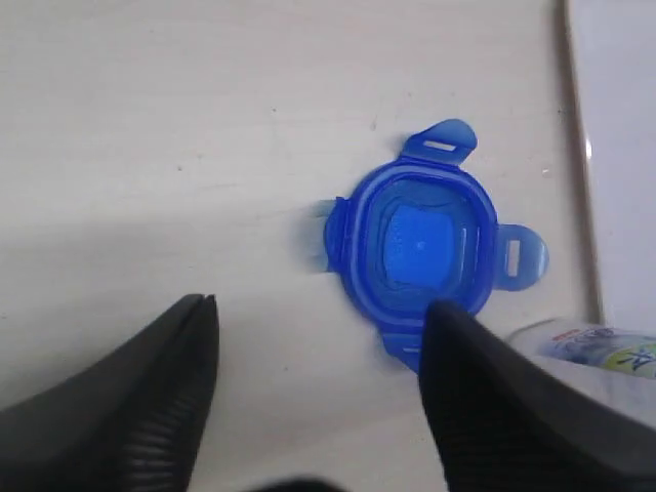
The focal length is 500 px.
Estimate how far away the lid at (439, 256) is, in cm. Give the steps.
True size ~ 8.6 cm
Edges: (374, 169), (480, 310)
Apparent size = sqrt((480 - 374)**2 + (310 - 169)**2) = 176 px
Depth = focal length * true size / apparent size = 500 * 8.6 / 176 = 24.4 cm
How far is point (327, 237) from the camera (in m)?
0.220
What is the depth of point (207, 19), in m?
0.216
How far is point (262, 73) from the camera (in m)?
0.222
